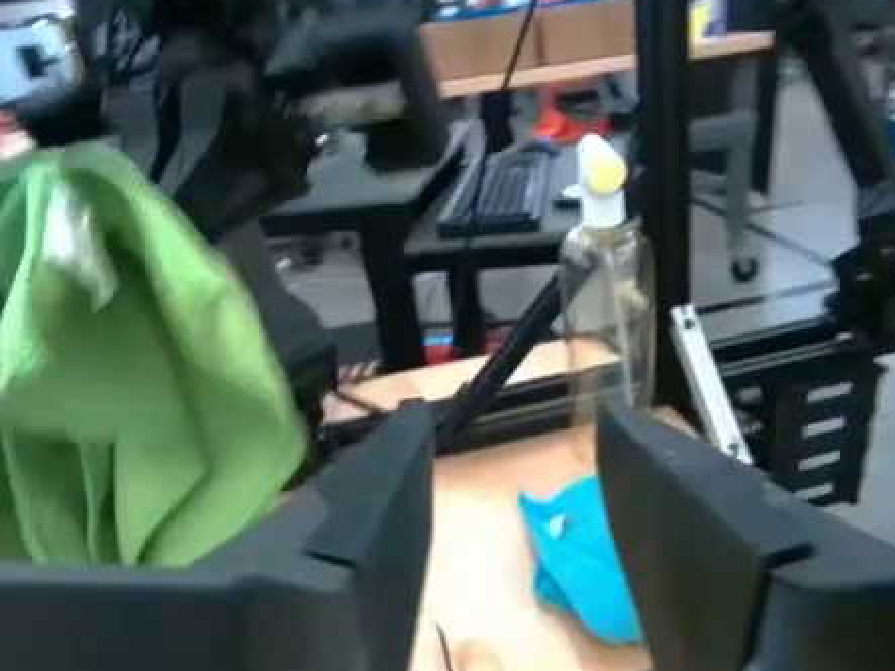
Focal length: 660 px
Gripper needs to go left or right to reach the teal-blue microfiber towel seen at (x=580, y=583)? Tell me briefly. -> To reach the teal-blue microfiber towel seen at (x=580, y=583), the hand has to go right.
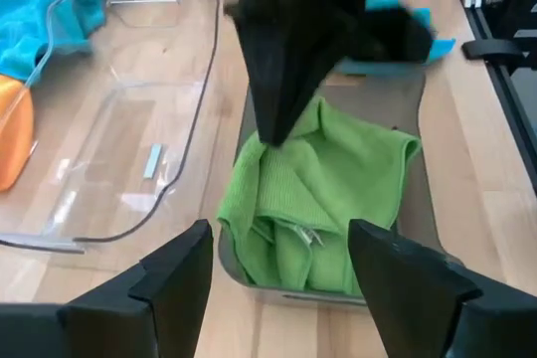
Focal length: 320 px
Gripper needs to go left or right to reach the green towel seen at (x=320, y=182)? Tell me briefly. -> To reach the green towel seen at (x=320, y=182), the hand has to go right.
